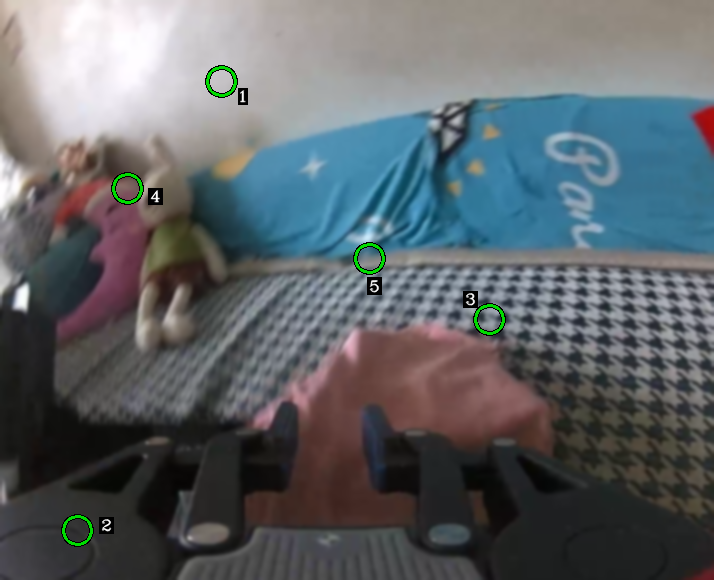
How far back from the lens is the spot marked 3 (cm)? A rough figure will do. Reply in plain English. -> The spot marked 3 sits 38 centimetres from the camera.
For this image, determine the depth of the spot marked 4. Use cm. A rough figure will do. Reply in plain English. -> The range from the camera to the spot marked 4 is 73 centimetres.
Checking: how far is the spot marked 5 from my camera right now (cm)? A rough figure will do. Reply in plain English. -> The z-distance from the camera to the spot marked 5 is 55 centimetres.
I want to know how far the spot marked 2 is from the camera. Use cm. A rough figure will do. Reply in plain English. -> The spot marked 2 lies at roughly 4 centimetres from the camera.
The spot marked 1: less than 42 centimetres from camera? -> nope
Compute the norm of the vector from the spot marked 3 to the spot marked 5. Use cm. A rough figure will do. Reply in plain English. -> The spot marked 3 and the spot marked 5 sit about 22 centimetres from each other.
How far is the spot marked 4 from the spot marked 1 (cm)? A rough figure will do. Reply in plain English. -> As the crow flies, the spot marked 4 to the spot marked 1 is 30 centimetres.
